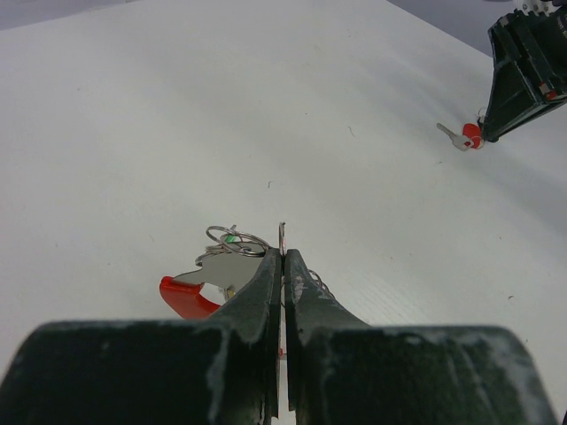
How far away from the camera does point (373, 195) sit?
0.359 meters

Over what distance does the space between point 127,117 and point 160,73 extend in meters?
0.088

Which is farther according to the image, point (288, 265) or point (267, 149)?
point (267, 149)

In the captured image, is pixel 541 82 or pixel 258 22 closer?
pixel 541 82

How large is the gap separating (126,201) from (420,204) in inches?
11.37

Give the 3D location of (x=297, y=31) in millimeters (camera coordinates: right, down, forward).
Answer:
(13, -283, 539)

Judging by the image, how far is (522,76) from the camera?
1.128 ft

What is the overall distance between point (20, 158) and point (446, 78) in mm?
554

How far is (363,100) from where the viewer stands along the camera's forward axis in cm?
45.6

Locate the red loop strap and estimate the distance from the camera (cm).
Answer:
(183, 297), 18.1 cm

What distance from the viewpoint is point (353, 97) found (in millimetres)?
456

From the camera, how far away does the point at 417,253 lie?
32.4 cm

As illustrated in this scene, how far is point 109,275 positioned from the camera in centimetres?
26.9

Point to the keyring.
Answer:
(282, 232)

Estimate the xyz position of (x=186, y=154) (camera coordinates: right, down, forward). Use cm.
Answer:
(-10.5, -5.9, 35.4)

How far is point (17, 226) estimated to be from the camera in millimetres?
281

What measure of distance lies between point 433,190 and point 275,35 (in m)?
0.334

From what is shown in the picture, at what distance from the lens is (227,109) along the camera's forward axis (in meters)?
0.405

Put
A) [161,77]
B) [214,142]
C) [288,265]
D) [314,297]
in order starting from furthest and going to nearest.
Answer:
[161,77]
[214,142]
[288,265]
[314,297]
